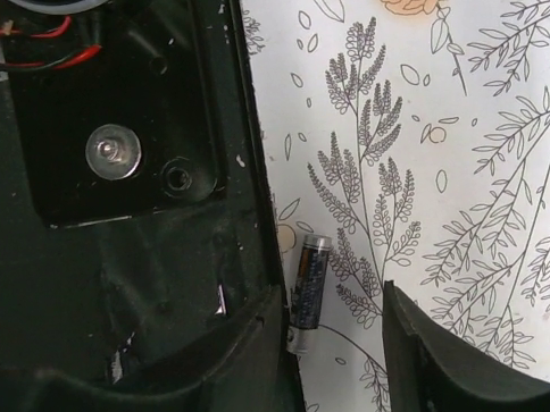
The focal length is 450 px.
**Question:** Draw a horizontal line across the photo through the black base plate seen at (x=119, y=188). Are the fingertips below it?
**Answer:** Yes.

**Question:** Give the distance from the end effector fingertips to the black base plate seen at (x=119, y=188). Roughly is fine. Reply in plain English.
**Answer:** Approximately 9 centimetres.

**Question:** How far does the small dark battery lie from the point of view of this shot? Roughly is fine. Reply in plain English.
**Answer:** It's about 16 centimetres away.

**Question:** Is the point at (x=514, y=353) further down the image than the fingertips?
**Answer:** Yes.

